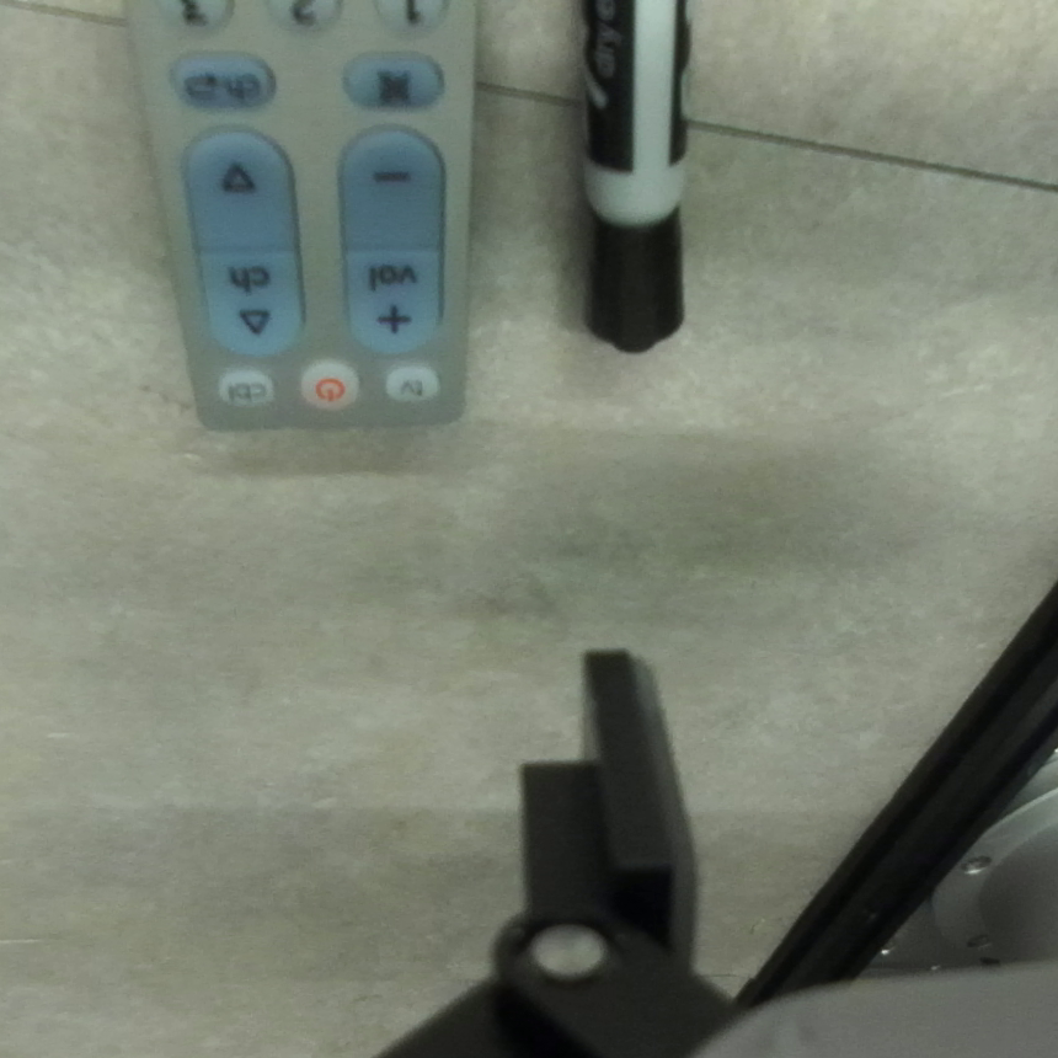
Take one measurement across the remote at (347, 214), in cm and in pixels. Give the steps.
Actual size ≈ 4.5 cm
Edge pixels: (165, 214), (468, 214)
Size in the image = 468 - 165 = 303 px
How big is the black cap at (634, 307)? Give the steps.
Actual size ≈ 2.2 cm
Edge pixels: (634, 226), (634, 351)
Size in the image = 351 - 226 = 125 px
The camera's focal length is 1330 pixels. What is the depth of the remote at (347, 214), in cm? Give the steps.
Distance from the camera = focal length × actual size / size in the image = 1330 × 4.5 / 303 = 19.8 cm
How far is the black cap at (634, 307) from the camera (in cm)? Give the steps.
Distance from the camera = focal length × actual size / size in the image = 1330 × 2.2 / 125 = 23.4 cm
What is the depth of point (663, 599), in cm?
31.2
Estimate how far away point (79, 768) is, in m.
0.335
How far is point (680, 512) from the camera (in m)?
0.291
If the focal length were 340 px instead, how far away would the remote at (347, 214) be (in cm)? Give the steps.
Distance from the camera = focal length × actual size / size in the image = 340 × 4.5 / 303 = 5.0 cm
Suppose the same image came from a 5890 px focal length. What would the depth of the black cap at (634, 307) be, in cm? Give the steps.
Distance from the camera = focal length × actual size / size in the image = 5890 × 2.2 / 125 = 103.7 cm
